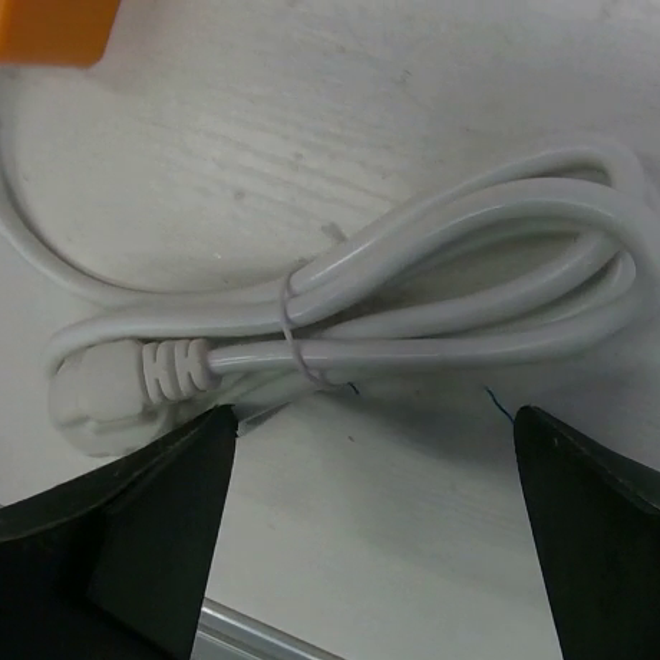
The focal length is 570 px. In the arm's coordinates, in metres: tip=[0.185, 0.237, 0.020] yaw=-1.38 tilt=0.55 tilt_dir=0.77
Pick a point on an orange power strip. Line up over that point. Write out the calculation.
Orange power strip: pixel (35, 26)
Where the gripper would land: (387, 399)
Offset right in the image ≈ -0.072 m
Offset up in the image ≈ 0.092 m
Image right, in the arm's axes = (cos(yaw), sin(yaw)) = (cos(-1.38), sin(-1.38)) = (0.190, -0.982)
Image up, in the arm's axes = (-sin(yaw), cos(yaw)) = (0.982, 0.190)
Move = offset right × image right + offset up × image up = -0.072 × (0.190, -0.982) + 0.092 × (0.982, 0.190) = (0.077, 0.088) m
Goal = tip + move = (0.185, 0.237) + (0.077, 0.088) = (0.262, 0.325) m
Length of the move = √(0.077² + 0.088²) = 0.117 m
Lined up to begin with (within 0.02 m)? 0.117 ≥ 0.02, so no
